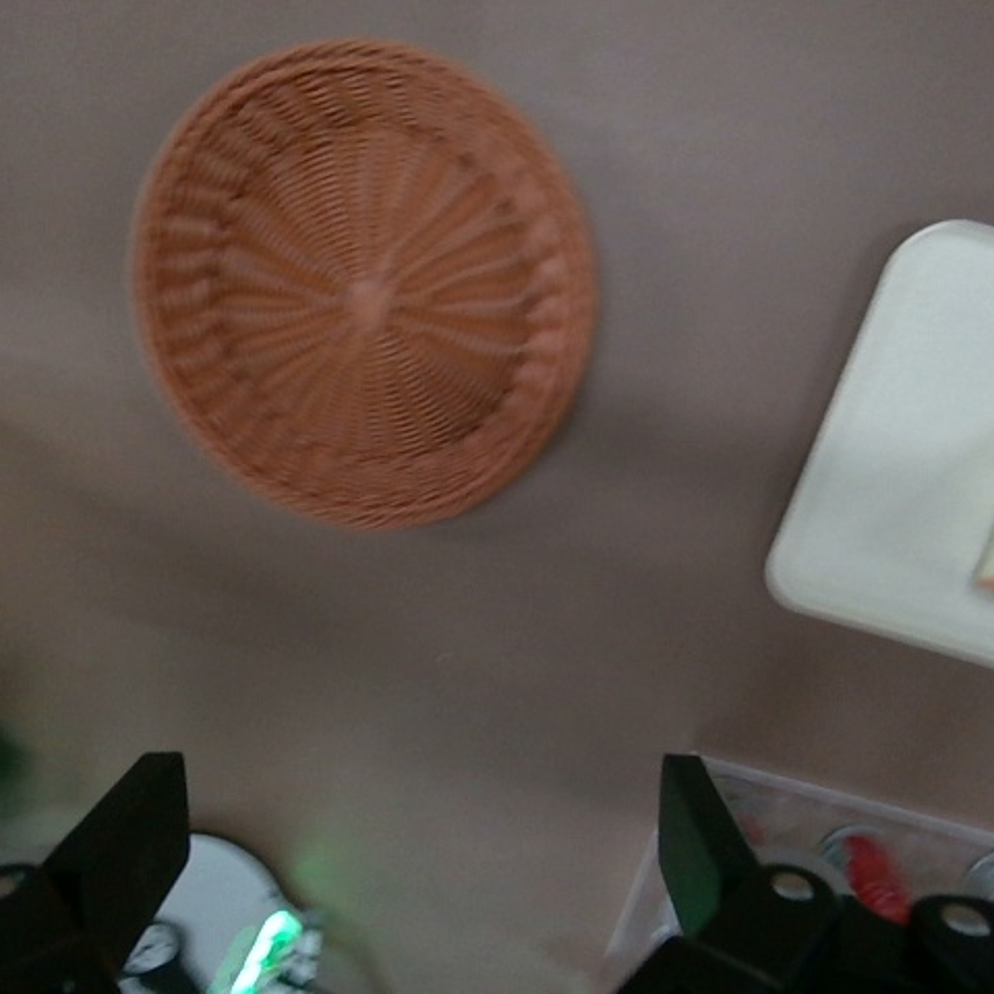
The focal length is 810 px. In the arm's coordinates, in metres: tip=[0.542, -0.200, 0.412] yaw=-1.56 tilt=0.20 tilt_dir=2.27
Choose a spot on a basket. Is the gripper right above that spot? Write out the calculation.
Basket: at (365, 278)
Where the gripper would land: (556, 424)
Error right in the image ≈ -0.130 m
Error up in the image ≈ 0.090 m
Image right, in the arm's axes = (cos(yaw), sin(yaw)) = (cos(-1.56), sin(-1.56)) = (0.011, -1.000)
Image up, in the arm's axes = (-sin(yaw), cos(yaw)) = (1.000, 0.011)
Move = error right × image right + error up × image up = -0.130 × (0.011, -1.000) + 0.090 × (1.000, 0.011) = (0.089, 0.131) m
Target = tip + move = (0.542, -0.200) + (0.089, 0.131) = (0.631, -0.069) m
Length of the move = √(0.089² + 0.131²) = 0.158 m
Lined up (within 0.02 m)? 0.158 ≥ 0.02, so no
